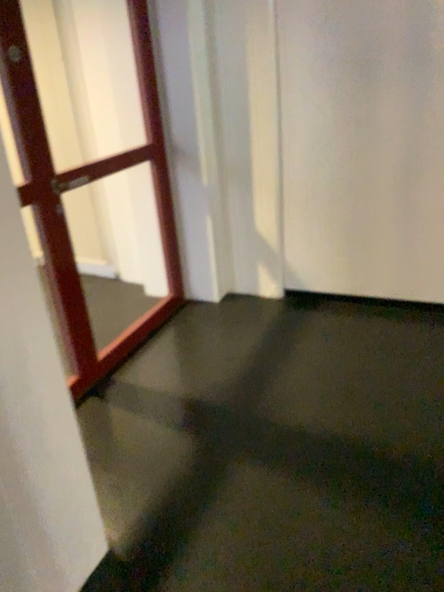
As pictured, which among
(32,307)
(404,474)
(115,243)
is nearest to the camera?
(32,307)

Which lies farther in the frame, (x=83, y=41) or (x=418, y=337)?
(x=83, y=41)

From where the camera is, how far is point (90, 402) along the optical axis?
251cm

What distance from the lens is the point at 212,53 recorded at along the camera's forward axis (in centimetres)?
290

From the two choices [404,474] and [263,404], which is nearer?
[404,474]

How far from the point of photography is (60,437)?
1.46 metres

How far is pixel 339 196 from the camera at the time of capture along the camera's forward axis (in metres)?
2.97

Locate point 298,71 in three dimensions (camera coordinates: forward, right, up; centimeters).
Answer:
(277, 43, 121)

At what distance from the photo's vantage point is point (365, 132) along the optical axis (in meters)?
2.77

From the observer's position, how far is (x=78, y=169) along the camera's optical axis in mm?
2484

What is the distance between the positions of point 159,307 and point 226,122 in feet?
4.08

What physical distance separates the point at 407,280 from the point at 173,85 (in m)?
1.80

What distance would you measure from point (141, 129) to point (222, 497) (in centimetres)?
214

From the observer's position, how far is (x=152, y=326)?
316cm

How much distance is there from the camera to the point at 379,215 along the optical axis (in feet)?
9.57

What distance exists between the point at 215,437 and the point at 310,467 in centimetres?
45

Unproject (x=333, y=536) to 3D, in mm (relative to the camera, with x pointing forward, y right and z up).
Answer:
(1714, 385, -849)

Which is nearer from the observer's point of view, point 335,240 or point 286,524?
point 286,524

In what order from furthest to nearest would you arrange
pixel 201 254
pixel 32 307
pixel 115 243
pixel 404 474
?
pixel 115 243, pixel 201 254, pixel 404 474, pixel 32 307

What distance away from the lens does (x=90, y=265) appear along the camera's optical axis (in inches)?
155

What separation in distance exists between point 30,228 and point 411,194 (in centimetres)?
201

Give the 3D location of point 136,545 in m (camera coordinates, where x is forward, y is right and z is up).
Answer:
(1.73, -0.29, -0.89)

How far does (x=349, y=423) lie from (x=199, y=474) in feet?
2.33
